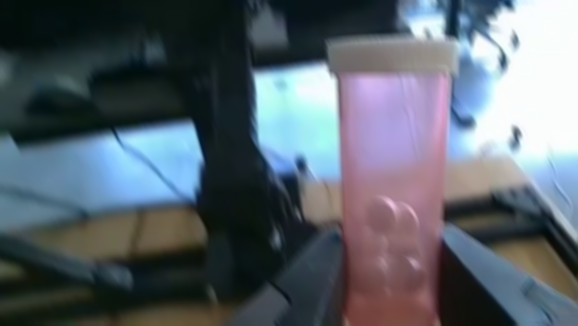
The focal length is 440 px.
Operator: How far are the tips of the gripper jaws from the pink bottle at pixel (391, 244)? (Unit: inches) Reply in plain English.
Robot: Distance from the fingertips to the pink bottle at pixel (391, 244): 0.7 inches.
